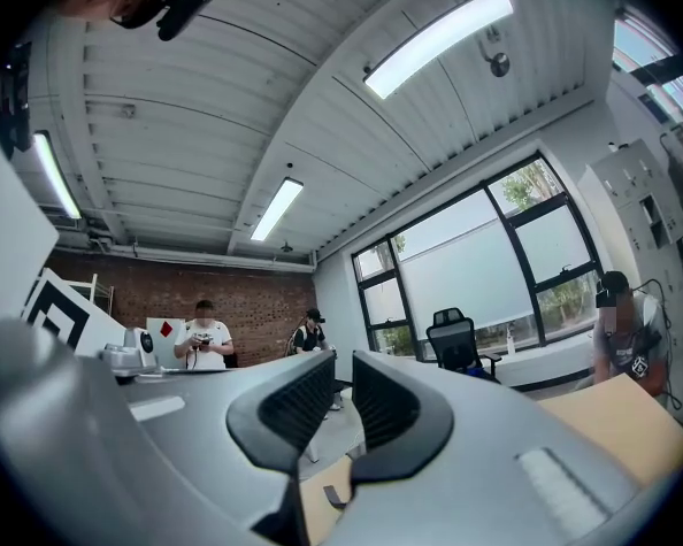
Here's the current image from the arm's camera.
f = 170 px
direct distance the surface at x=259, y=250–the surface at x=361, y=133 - 9.0 ft
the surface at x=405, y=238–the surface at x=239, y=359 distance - 11.3 ft
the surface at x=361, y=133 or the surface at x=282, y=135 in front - the surface at x=282, y=135
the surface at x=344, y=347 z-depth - 10.3 ft
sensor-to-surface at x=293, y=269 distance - 11.5 ft
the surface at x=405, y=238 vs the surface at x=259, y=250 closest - the surface at x=405, y=238
